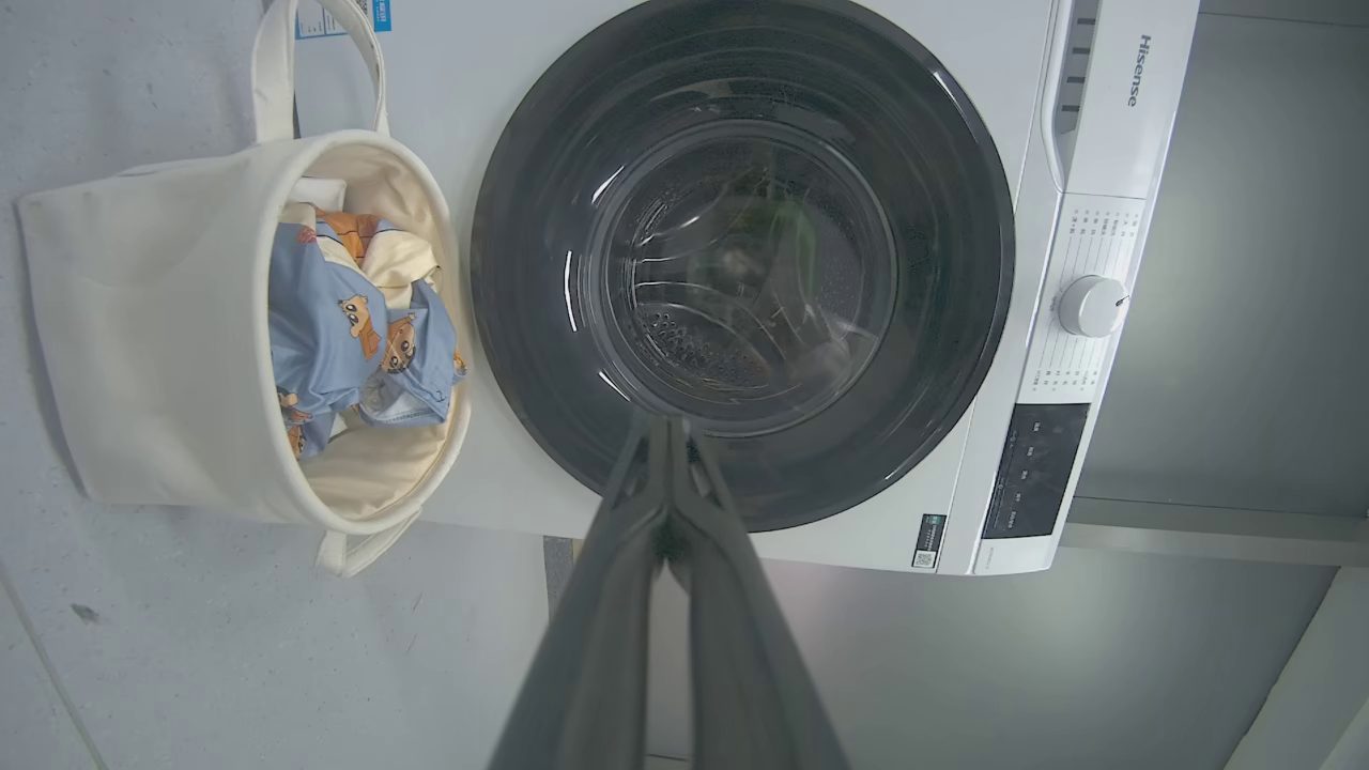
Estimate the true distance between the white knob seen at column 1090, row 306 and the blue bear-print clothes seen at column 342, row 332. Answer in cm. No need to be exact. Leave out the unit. 60
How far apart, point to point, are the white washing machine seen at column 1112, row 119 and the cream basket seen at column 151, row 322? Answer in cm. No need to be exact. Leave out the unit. 72
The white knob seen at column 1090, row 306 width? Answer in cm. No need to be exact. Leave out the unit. 5
